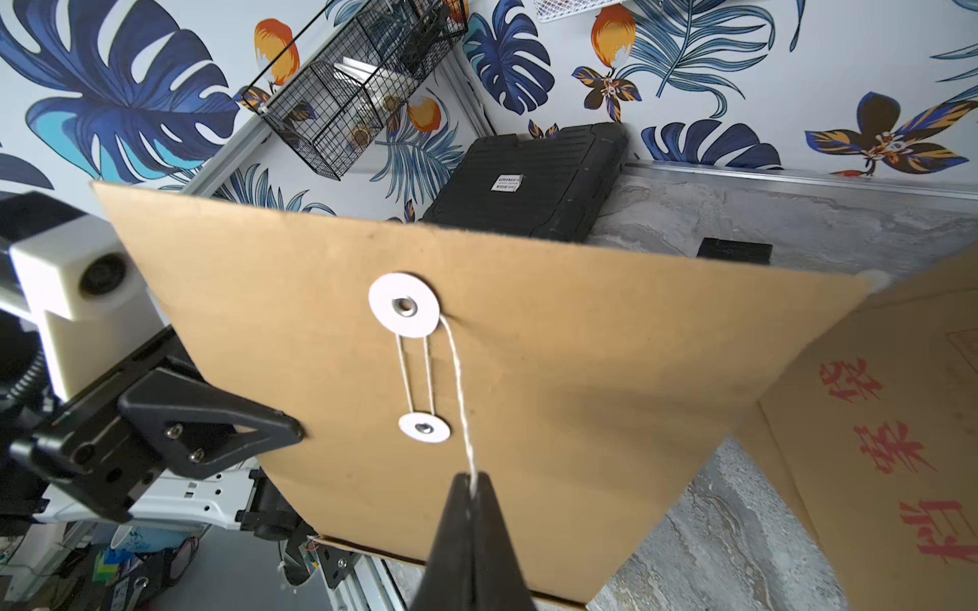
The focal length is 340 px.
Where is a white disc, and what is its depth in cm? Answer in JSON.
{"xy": [405, 308], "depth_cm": 11.6}
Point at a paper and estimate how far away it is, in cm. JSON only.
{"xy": [623, 353], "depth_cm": 10.7}
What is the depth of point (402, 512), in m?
0.224
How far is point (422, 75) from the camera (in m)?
0.635
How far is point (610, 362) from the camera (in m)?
0.110
